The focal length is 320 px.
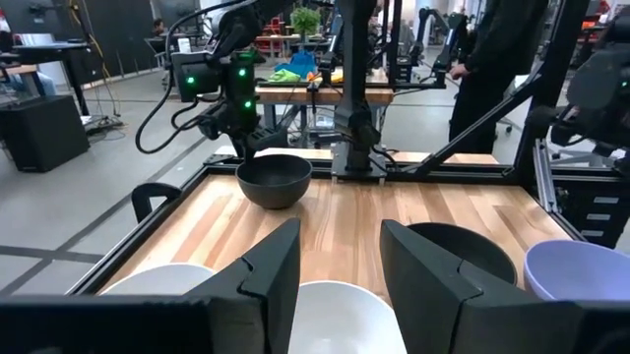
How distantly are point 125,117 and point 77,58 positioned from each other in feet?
3.066

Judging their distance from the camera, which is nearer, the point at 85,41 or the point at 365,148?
the point at 365,148

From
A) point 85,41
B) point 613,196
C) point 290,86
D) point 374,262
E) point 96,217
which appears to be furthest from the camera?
point 85,41

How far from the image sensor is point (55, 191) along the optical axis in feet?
8.416

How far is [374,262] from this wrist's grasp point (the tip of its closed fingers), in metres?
0.408

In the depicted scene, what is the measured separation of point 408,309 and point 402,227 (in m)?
0.024

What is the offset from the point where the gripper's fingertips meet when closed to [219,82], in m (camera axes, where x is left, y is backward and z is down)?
(0.177, -0.433, -0.186)

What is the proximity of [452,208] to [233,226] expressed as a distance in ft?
1.391

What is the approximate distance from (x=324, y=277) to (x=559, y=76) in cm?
58.9

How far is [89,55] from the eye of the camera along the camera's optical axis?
12.021ft

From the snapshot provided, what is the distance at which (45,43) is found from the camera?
3425 millimetres

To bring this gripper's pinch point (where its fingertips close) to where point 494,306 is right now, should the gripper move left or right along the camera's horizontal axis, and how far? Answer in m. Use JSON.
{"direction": "right", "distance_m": 0.019}

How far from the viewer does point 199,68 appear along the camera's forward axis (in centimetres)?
52.0

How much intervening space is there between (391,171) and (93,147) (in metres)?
3.767

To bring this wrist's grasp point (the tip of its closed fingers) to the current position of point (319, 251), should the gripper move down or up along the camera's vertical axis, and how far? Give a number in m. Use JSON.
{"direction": "down", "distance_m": 0.097}

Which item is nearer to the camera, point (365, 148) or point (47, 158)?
point (365, 148)

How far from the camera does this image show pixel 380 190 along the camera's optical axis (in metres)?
0.706

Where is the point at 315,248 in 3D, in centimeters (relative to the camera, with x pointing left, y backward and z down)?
(0.3, -52.7, 11.3)

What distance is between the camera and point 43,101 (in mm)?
2884

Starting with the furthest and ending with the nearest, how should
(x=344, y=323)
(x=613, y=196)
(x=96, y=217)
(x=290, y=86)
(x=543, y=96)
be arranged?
(x=96, y=217), (x=290, y=86), (x=613, y=196), (x=543, y=96), (x=344, y=323)

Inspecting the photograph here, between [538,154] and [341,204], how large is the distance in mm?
425

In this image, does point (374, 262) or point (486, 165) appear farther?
point (486, 165)

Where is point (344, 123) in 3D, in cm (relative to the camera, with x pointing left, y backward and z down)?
(-5.7, -67.8, -12.1)

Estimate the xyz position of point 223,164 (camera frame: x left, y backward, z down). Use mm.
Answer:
(234, -800, -39)

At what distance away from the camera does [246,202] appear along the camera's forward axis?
2.176 ft

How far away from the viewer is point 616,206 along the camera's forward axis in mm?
700

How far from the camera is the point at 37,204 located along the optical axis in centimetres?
237.3
